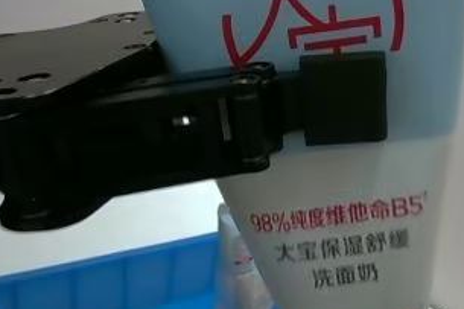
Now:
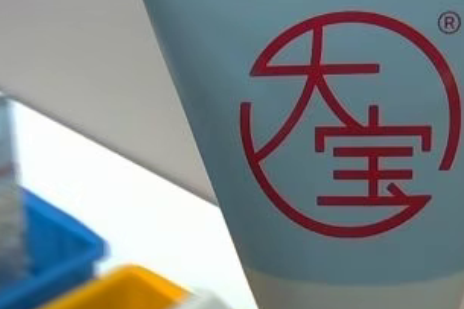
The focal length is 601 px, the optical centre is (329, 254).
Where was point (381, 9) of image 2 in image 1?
moved
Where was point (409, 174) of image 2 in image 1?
moved
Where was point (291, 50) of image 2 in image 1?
moved
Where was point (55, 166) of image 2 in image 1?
hidden
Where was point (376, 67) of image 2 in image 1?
moved
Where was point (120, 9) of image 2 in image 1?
hidden
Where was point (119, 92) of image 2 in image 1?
hidden
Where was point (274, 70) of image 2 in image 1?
moved
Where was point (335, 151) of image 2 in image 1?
moved
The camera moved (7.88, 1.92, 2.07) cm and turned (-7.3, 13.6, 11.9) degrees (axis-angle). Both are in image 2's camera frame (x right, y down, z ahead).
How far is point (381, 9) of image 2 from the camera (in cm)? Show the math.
Match in image 1: it moved, so can't triangulate
Estimated depth ≈ 8.1 cm
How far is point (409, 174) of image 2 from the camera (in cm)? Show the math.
Match in image 1: it moved, so can't triangulate
Estimated depth ≈ 9.2 cm
